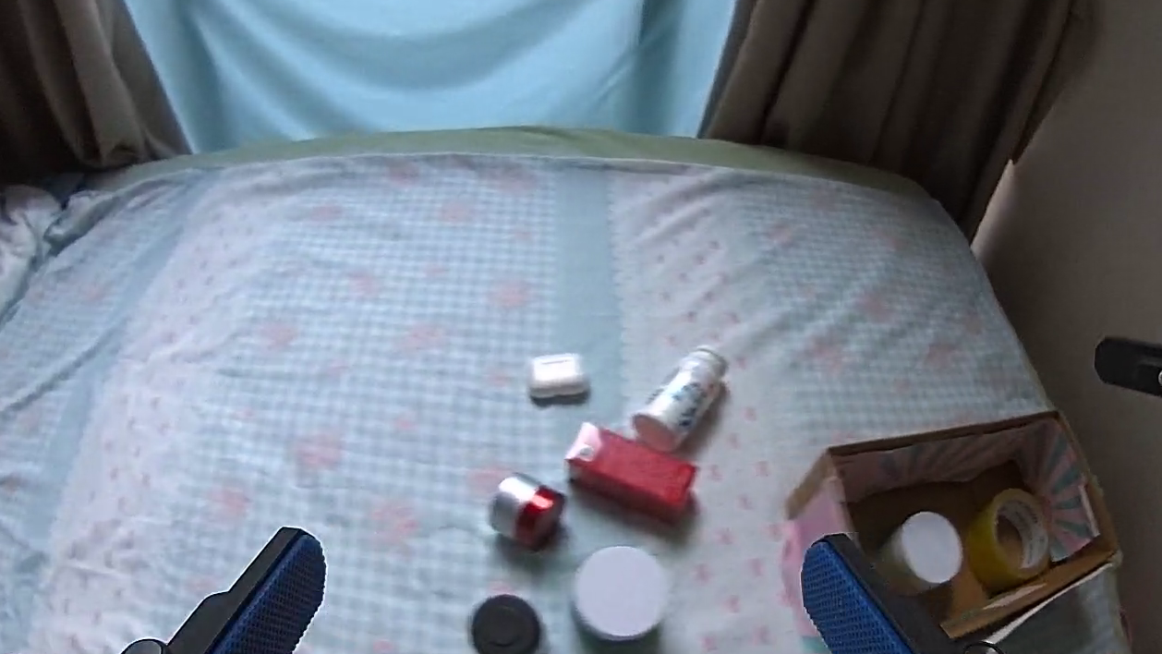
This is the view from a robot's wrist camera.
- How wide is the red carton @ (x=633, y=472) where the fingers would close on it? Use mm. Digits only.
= 57
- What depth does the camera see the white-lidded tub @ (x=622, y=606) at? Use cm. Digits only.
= 37.8
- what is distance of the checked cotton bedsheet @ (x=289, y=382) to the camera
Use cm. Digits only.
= 52.9
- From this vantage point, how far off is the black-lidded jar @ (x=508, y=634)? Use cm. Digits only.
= 36.5
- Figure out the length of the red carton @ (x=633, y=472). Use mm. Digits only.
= 109
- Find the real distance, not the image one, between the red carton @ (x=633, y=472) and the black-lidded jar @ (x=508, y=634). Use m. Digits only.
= 0.166
